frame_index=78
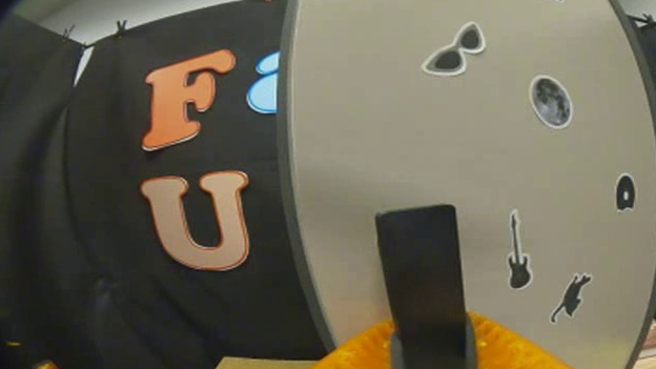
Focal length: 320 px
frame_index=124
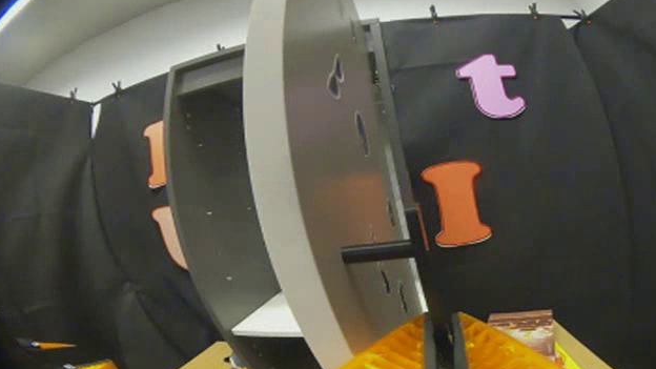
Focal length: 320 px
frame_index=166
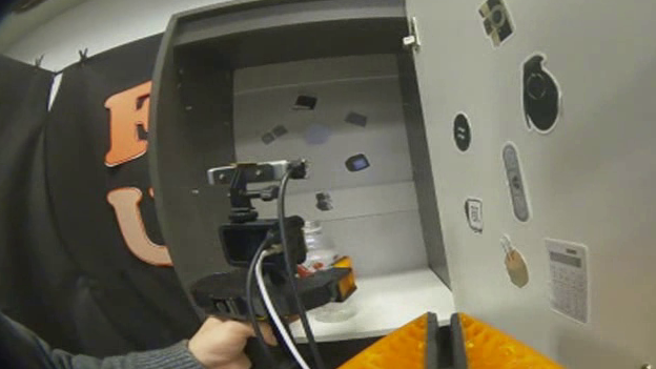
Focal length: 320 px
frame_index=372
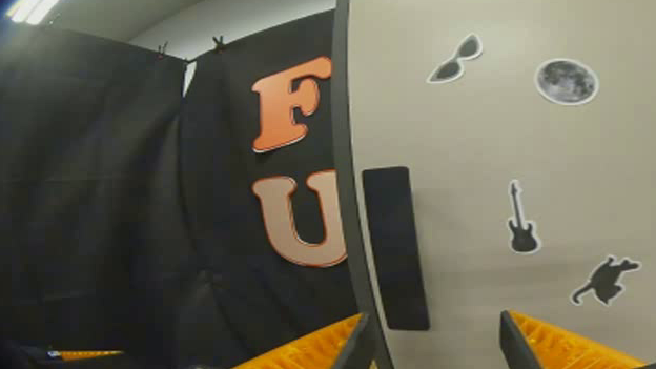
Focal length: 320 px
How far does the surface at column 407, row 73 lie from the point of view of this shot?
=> 0.204 meters
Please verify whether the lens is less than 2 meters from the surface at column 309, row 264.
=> yes
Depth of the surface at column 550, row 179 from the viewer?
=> 0.157 meters
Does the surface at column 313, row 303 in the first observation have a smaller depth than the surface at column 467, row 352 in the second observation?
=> no
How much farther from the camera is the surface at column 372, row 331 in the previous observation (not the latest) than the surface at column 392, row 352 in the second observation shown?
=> 0.362 meters
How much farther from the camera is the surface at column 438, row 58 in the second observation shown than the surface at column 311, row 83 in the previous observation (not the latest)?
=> 0.140 meters
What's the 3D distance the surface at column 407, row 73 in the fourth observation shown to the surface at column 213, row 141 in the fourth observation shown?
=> 0.602 meters
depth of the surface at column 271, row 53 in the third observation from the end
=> 0.120 meters
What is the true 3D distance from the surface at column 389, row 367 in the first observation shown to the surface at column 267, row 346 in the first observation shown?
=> 0.642 meters
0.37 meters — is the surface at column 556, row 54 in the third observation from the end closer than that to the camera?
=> no
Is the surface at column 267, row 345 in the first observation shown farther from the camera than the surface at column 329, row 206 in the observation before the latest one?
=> no
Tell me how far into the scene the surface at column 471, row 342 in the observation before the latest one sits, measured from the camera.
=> 0.101 meters
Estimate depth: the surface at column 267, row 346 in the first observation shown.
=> 0.615 meters
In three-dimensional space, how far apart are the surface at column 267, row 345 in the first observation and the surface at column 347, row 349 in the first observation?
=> 0.622 meters
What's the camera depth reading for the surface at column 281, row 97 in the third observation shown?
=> 0.722 meters
